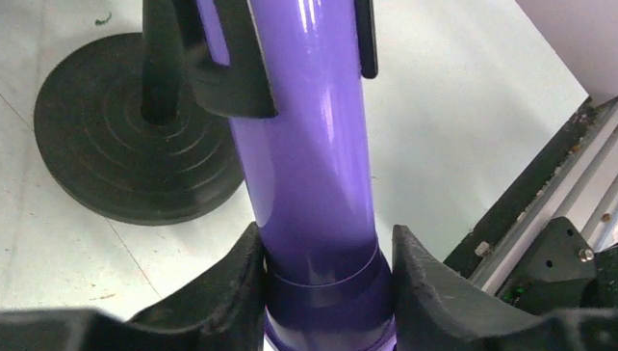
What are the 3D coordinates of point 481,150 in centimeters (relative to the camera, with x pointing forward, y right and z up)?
(32.9, 14.2, 2.0)

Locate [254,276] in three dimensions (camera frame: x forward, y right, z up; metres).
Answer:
(0.103, -0.013, -0.025)

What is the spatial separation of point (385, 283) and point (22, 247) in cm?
17.9

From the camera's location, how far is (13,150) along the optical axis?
8.59 inches

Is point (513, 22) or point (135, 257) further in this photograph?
point (513, 22)

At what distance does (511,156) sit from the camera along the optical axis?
338 mm

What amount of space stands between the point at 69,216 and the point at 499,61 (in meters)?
0.360

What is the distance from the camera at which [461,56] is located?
358 millimetres

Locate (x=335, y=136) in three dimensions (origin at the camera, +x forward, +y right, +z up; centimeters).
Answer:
(9.3, 0.6, 0.9)

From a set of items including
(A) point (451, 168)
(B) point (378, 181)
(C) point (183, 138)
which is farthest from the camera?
(A) point (451, 168)

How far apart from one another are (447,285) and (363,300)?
1.19 inches

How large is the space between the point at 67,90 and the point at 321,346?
0.195 meters

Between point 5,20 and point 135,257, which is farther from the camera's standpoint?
point 5,20

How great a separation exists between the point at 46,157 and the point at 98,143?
2.4 cm

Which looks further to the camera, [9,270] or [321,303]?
[9,270]

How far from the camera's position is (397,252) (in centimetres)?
11.6

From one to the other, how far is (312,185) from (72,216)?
0.169 metres

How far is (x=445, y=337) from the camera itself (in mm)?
59

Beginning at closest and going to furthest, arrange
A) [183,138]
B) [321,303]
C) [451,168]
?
[321,303] < [183,138] < [451,168]

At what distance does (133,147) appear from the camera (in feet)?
0.745

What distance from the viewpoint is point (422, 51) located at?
1.125 feet

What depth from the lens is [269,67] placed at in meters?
0.084

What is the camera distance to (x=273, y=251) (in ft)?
0.361
